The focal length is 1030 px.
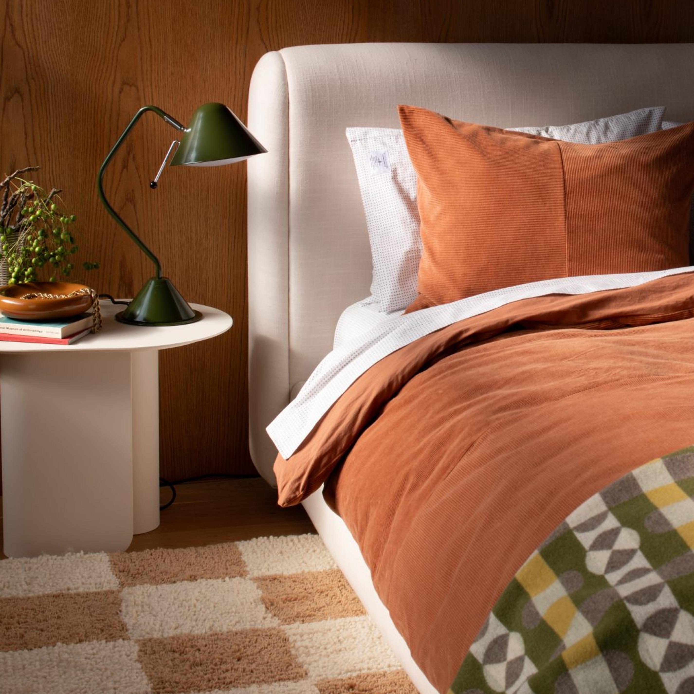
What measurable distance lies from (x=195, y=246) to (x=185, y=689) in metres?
1.28

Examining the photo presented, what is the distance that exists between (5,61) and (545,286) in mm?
1431

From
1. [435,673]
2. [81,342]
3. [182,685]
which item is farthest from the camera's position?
[81,342]

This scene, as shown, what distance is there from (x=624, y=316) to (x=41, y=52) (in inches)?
61.4

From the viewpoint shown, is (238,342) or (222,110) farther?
(238,342)

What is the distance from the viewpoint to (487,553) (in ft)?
4.40

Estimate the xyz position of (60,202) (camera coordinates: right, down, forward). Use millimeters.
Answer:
(-723, -363, 2624)

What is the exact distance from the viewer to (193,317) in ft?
8.06

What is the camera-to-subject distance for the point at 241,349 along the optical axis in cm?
285

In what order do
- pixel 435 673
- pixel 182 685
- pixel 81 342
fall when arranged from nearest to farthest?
pixel 435 673 < pixel 182 685 < pixel 81 342

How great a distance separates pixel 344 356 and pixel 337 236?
546 millimetres

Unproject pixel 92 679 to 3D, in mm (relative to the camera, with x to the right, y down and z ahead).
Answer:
(-458, 598, 1830)

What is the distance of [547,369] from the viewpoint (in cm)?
169

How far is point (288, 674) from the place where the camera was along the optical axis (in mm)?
1868

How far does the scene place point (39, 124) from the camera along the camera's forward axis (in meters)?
2.59

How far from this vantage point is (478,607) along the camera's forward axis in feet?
4.30

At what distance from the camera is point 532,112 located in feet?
8.77

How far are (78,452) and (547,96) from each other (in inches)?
58.0

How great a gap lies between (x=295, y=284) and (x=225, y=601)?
31.7 inches

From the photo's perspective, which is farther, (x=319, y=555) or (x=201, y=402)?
(x=201, y=402)

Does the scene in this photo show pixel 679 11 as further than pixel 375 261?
Yes

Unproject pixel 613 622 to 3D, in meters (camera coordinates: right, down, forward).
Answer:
(0.28, 0.29, 1.07)

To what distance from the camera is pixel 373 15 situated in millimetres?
2771
